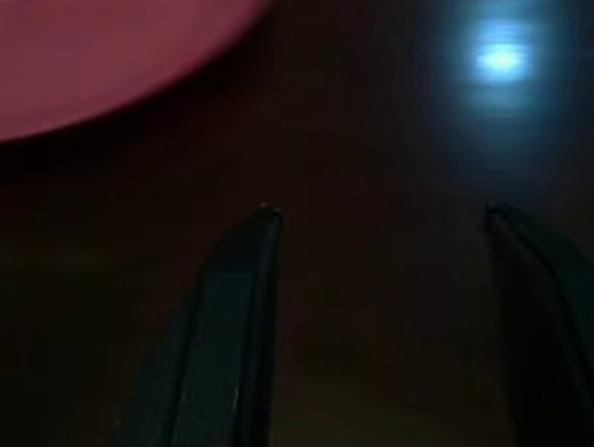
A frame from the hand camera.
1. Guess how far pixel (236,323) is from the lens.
about 8.0 centimetres
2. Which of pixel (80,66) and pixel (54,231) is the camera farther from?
pixel (80,66)
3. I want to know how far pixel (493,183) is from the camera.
about 22.0 centimetres
